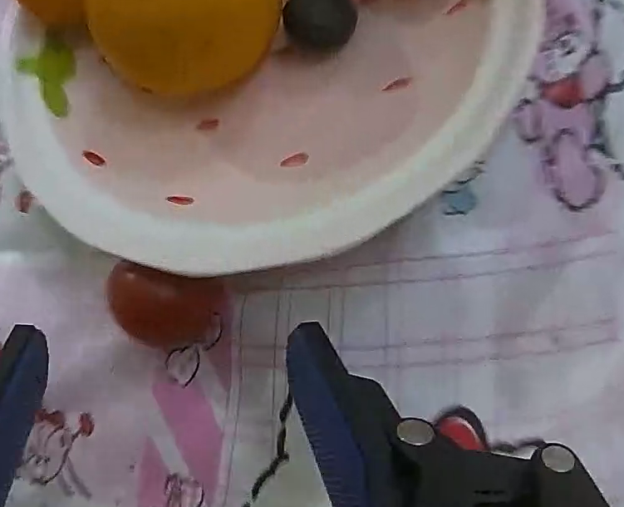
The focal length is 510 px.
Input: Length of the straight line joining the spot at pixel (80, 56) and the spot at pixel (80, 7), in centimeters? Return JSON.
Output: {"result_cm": 2.8}
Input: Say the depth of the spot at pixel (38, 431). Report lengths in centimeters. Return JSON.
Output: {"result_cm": 15.9}
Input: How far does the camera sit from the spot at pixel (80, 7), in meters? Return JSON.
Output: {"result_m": 0.155}
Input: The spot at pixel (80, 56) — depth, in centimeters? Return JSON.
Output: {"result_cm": 17.9}
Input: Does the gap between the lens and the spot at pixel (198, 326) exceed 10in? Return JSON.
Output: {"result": false}
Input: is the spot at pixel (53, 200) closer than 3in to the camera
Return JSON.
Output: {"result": false}
